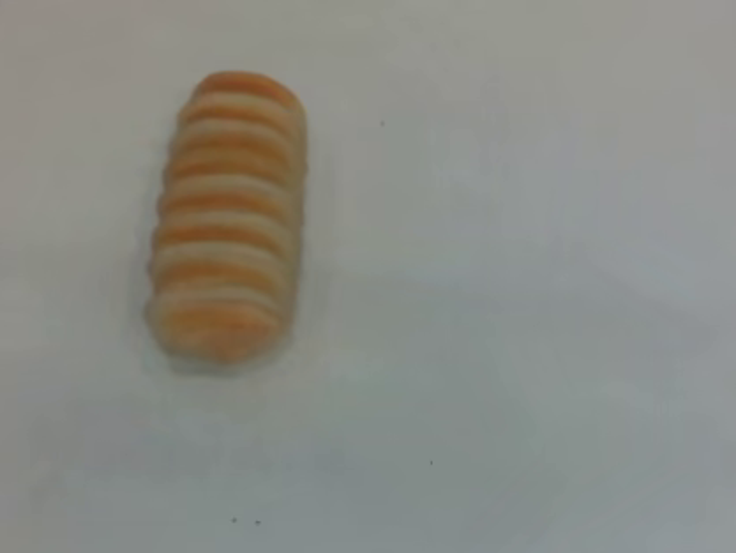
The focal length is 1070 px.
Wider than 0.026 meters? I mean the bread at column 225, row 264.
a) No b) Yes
b
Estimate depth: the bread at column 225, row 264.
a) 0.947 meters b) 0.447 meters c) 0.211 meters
b
